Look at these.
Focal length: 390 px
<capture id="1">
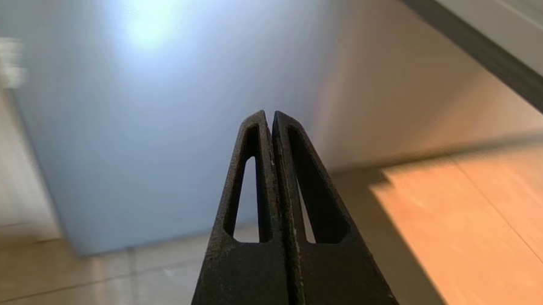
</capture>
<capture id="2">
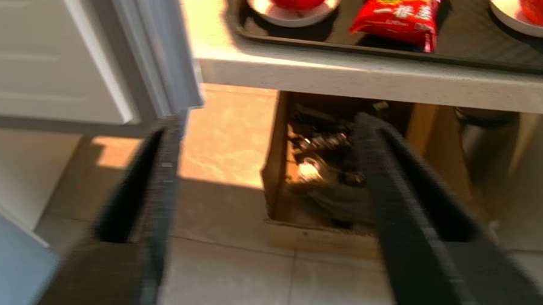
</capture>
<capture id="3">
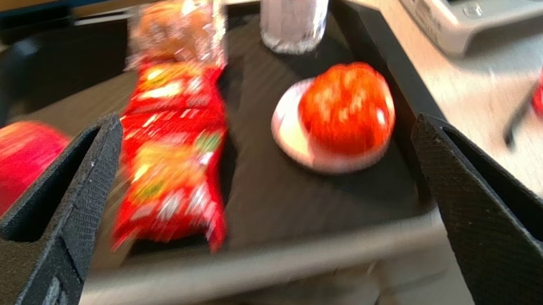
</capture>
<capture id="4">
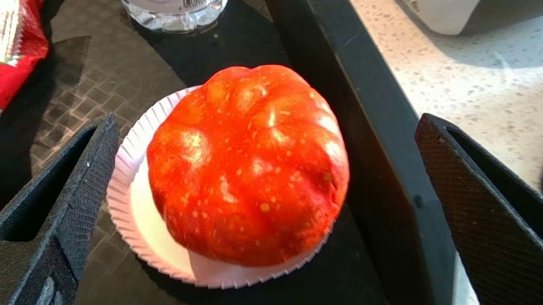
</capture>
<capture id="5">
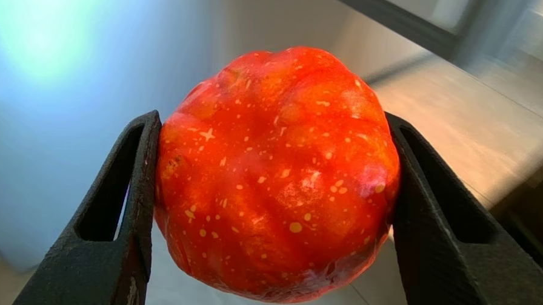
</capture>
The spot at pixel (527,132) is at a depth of 158 cm.
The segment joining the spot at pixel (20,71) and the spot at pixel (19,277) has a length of 61 cm.
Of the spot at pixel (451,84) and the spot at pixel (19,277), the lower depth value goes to the spot at pixel (19,277).
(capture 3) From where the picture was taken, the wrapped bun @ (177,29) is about 39 cm away.
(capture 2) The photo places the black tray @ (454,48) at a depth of 42 cm.
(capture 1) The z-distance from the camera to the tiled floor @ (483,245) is 126 cm.
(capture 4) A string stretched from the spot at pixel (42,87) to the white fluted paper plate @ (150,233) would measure 12 cm.
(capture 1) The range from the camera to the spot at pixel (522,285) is 120 cm.
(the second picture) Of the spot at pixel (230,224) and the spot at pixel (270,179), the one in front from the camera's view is the spot at pixel (270,179).
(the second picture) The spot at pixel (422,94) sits 41 cm from the camera.
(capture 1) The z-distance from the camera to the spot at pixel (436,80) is 110 cm.
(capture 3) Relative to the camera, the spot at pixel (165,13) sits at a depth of 39 cm.
